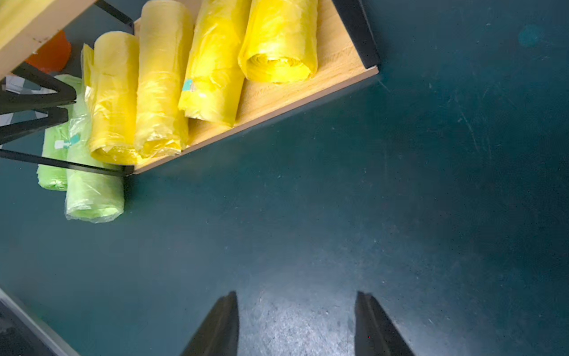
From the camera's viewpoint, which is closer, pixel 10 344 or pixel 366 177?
pixel 366 177

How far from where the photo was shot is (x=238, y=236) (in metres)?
0.28

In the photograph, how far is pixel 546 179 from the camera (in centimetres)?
18.2

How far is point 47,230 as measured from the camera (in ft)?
1.38

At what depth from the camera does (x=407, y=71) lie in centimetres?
22.7

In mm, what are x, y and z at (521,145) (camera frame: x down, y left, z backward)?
(-20, -151, -190)

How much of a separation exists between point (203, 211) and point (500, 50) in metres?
0.27

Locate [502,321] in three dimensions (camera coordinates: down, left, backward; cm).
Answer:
(7.7, -12.8, -18.5)

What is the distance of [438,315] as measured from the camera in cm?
20.0

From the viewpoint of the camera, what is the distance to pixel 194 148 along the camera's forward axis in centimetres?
31.6

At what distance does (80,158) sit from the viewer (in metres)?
0.32

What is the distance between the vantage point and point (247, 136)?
29.0 cm

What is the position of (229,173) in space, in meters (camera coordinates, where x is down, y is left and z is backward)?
(-0.006, 0.053, -0.293)

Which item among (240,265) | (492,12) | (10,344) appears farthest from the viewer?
(10,344)

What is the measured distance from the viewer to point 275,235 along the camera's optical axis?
0.26 metres

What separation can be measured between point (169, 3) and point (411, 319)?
1.089 feet

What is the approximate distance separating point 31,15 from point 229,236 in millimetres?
201

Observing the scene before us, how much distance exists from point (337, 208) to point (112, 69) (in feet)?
0.84

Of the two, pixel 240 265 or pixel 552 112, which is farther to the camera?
pixel 240 265

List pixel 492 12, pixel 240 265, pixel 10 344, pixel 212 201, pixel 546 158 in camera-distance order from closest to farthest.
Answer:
pixel 546 158 → pixel 492 12 → pixel 240 265 → pixel 212 201 → pixel 10 344

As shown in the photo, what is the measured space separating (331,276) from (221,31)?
0.21m

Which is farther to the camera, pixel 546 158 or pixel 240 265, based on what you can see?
pixel 240 265

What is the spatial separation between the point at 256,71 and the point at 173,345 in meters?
0.24
